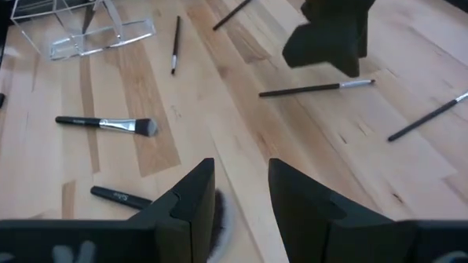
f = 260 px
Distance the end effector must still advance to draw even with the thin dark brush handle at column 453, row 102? ~7.8 in
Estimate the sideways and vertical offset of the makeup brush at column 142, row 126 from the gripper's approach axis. left 4.0 in; down 2.2 in
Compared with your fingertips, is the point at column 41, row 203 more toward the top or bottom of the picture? bottom
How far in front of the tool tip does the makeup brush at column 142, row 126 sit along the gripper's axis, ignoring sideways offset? ~7.5 in
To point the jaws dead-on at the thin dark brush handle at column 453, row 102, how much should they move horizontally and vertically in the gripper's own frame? right 10.7 in; down 1.1 in
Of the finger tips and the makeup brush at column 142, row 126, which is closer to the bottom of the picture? the finger tips
